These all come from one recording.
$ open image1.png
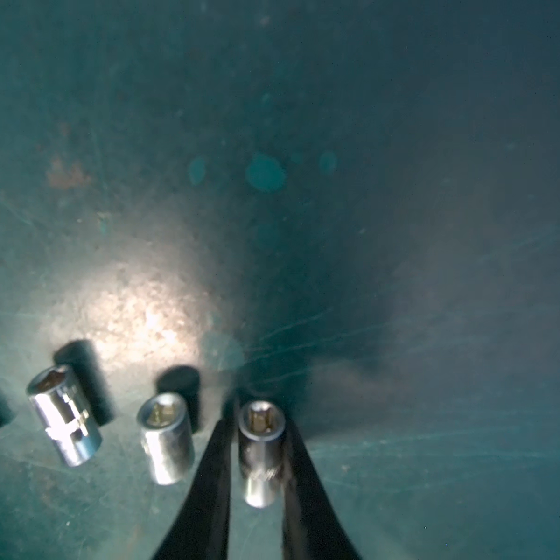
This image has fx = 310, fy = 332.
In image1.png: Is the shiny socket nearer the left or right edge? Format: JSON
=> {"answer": "left"}
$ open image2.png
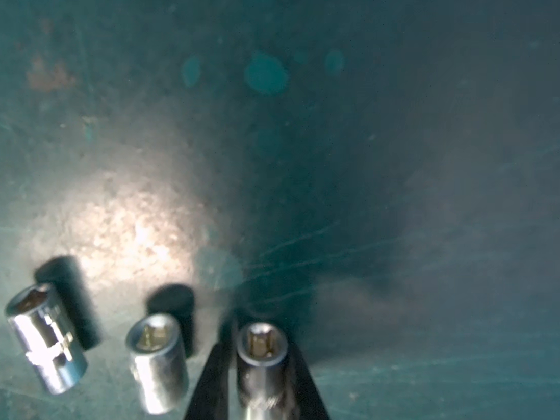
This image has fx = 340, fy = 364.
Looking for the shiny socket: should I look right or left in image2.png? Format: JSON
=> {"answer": "left"}
